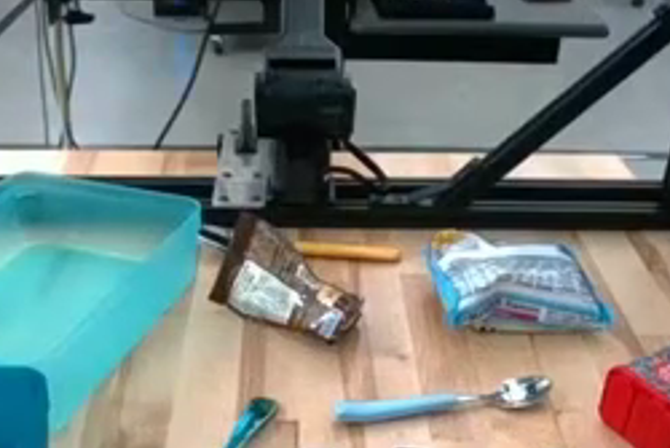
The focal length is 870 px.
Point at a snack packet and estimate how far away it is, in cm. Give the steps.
Location: (510, 285)
Endpoints: (433, 278), (594, 287)
Size in pixels = √((594 − 433)² + (287 − 278)²) = 161 px
Real size ≈ 12.5 cm
Distance = focal length × real size ÷ size in pixels = 870 × 12.5 ÷ 161 = 67.5 cm
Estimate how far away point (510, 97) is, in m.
3.427
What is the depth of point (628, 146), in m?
3.141
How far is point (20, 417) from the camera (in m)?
0.543
